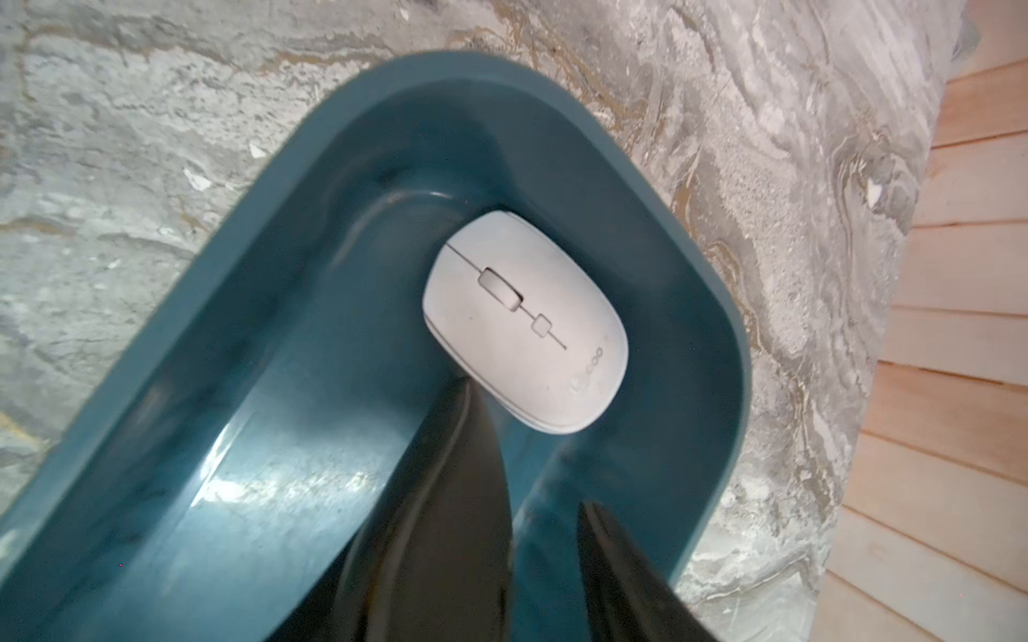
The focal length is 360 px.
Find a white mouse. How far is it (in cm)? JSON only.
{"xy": [526, 323], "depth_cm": 13.6}
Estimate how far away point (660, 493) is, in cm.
14.3
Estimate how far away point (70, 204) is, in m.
0.10
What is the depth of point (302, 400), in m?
0.13
